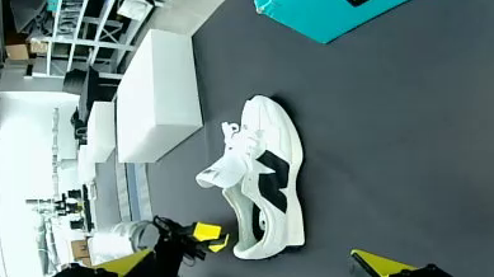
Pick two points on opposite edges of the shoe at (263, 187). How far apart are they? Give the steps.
Physical span ≈ 24.9 cm
Opposite edges: (230, 123), (294, 246)
Apparent span = √((294 − 230)² + (246 − 123)²) = 139 px
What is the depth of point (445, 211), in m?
0.283
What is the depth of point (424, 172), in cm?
30.7
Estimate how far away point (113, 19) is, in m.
3.649
